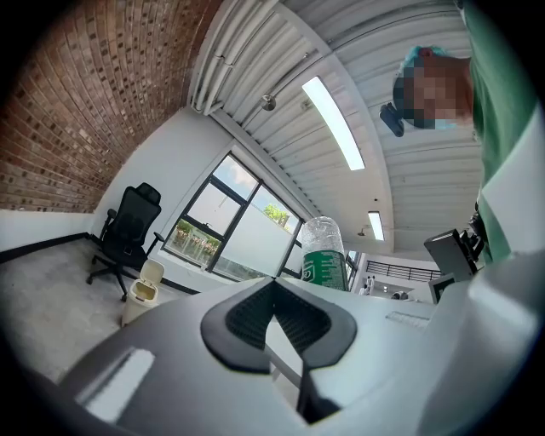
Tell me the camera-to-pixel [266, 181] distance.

280 cm.

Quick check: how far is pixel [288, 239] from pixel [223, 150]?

256 cm.

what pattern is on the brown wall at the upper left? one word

Brick

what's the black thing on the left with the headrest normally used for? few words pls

Sitting at a desk

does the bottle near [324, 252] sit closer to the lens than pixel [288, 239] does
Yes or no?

Yes.

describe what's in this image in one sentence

A fisheye view from a gripper shows its dark jaws in front of a clear plastic bottle with a green label, in a room with a brick wall, windows, a black office chair and a person at the right.

